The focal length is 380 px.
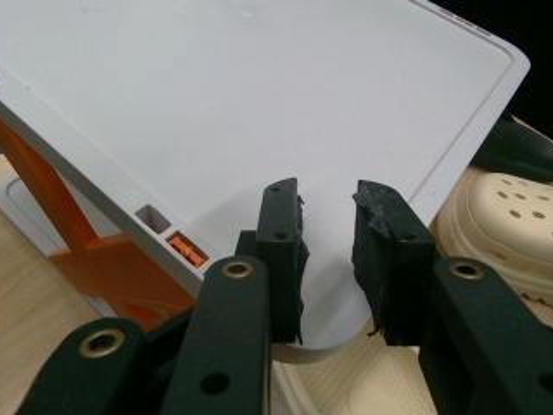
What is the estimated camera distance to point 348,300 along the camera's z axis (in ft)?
0.299

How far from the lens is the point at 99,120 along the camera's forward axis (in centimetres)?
12.0

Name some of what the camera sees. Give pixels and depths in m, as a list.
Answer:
- top shelf (227, 104): 0.144 m

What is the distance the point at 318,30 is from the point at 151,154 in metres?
0.130

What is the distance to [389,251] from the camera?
0.075 m

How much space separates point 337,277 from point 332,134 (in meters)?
0.068

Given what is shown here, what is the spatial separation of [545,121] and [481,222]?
34.1 cm

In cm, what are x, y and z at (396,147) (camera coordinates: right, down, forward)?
(4.7, -2.3, 14.6)

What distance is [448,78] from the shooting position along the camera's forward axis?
0.622 feet

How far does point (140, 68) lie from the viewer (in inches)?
5.87

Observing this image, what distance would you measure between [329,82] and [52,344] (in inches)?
8.90

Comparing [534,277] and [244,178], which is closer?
[244,178]

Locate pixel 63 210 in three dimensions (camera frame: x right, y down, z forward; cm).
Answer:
(-8.7, 0.1, 15.6)

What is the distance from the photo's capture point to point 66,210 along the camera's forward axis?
157 millimetres

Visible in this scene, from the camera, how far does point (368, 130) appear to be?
0.152 meters

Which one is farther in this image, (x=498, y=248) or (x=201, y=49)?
(x=498, y=248)

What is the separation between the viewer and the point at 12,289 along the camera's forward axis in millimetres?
252

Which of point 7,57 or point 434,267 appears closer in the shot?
point 434,267
